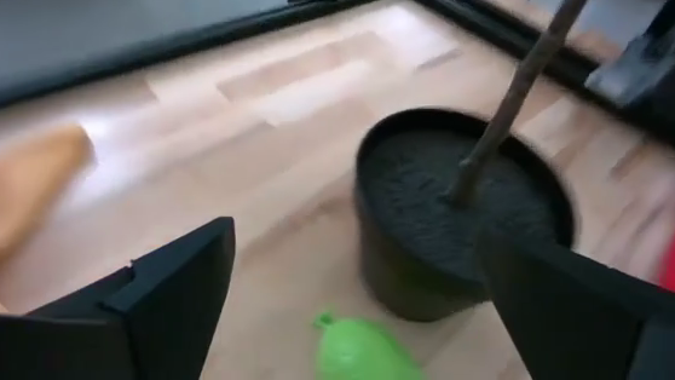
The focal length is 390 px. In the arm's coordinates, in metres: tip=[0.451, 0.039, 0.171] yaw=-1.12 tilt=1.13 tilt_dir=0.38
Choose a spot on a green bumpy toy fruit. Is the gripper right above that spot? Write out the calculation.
Green bumpy toy fruit: at (362, 355)
Spot straight below the gripper: below the image
Error right in the image ≈ 0.042 m
Error up in the image ≈ 0.027 m
Image right, in the arm's axes = (cos(yaw), sin(yaw)) = (cos(-1.12), sin(-1.12)) = (0.436, -0.900)
Image up, in the arm's axes = (-sin(yaw), cos(yaw)) = (0.900, 0.436)
Move = error right × image right + error up × image up = 0.042 × (0.436, -0.900) + 0.027 × (0.900, 0.436) = (0.043, -0.026) m
Target = tip + move = (0.451, 0.039) + (0.043, -0.026) = (0.494, 0.013) m
Distance to move = √(0.043² + (-0.026)²) = 0.050 m
Lined up (within 0.02 m)? 0.050 ≥ 0.02, so no
